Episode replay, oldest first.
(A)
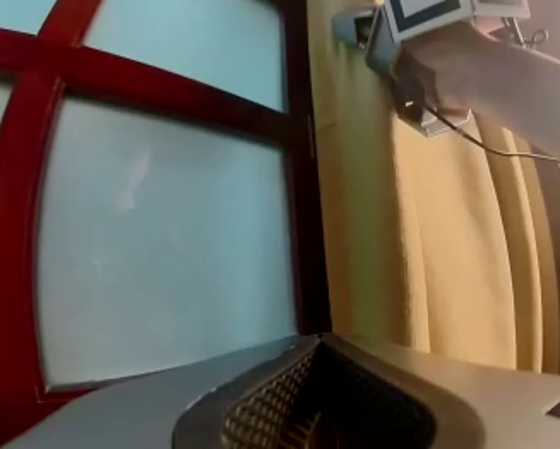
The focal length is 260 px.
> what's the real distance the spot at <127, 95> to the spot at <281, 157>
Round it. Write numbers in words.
seventeen centimetres
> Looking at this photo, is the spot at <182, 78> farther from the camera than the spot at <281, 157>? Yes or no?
no
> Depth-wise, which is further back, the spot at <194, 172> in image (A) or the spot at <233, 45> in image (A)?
the spot at <233, 45> in image (A)
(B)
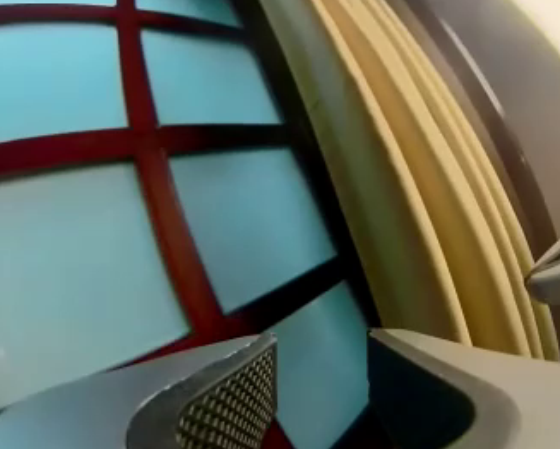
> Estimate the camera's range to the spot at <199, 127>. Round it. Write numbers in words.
thirty-six centimetres
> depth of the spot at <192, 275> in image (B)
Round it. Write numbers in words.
thirty centimetres
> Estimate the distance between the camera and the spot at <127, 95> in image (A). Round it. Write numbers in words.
twenty centimetres
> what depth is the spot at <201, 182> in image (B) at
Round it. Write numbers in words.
thirty-four centimetres
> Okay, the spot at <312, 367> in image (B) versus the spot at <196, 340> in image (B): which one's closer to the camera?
the spot at <196, 340> in image (B)
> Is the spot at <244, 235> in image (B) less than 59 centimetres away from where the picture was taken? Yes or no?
yes
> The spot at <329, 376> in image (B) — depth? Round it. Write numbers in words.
thirty-five centimetres
